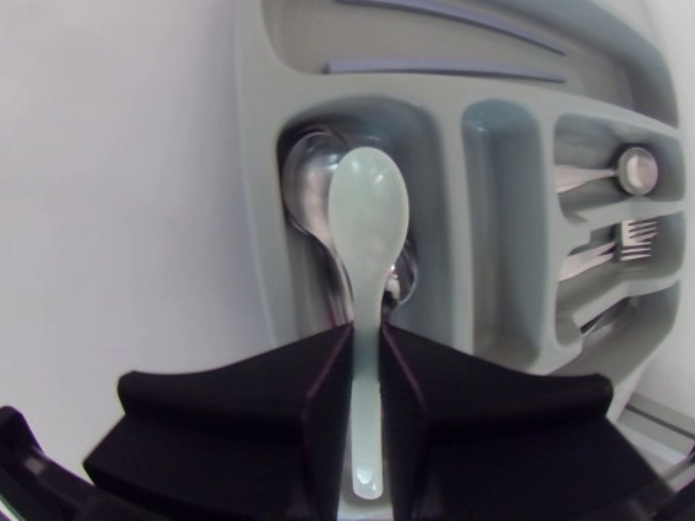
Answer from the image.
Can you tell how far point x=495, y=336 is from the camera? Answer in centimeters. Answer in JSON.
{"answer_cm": 15}
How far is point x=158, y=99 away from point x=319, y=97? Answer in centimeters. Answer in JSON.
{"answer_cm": 7}
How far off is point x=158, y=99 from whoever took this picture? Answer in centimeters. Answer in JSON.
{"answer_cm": 11}
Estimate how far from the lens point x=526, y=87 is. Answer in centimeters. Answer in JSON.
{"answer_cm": 11}
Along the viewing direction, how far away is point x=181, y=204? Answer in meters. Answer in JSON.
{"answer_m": 0.12}
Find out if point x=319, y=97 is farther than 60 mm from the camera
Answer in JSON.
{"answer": true}
